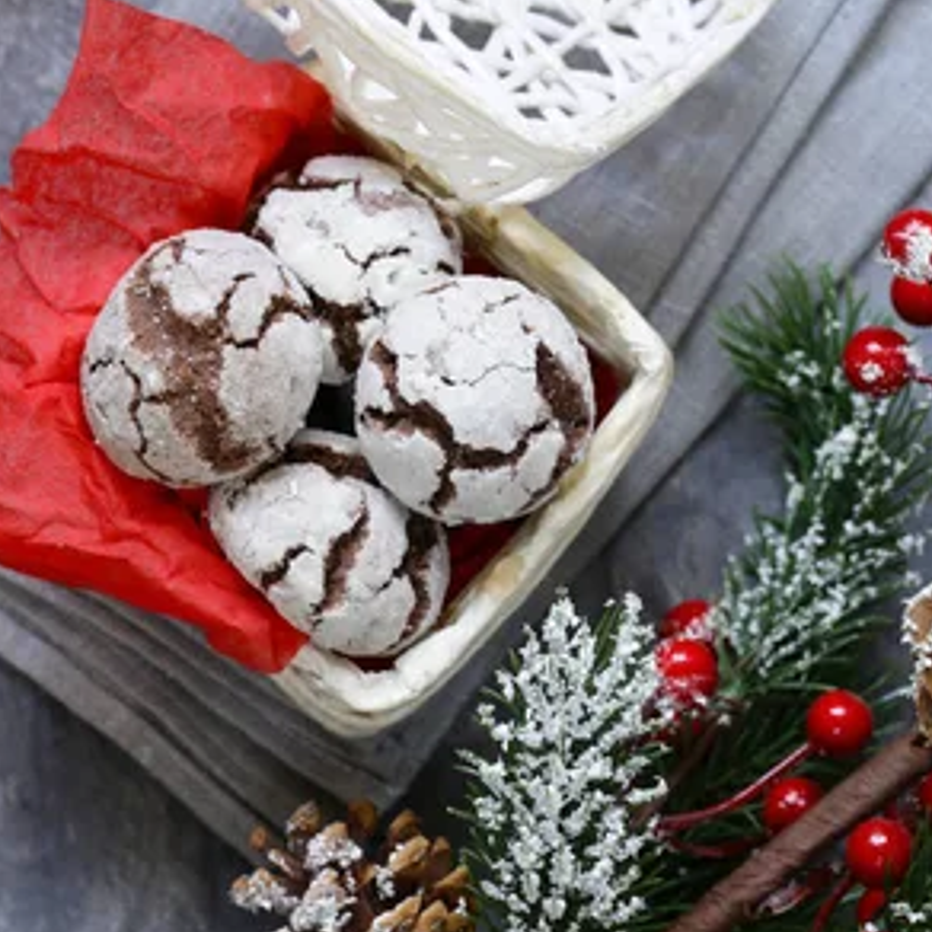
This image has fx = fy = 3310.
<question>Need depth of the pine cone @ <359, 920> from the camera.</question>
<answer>About 66.4 cm.</answer>
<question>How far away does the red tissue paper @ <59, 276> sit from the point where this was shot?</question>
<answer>About 66.9 cm.</answer>
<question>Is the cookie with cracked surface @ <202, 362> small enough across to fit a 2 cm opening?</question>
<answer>No.</answer>
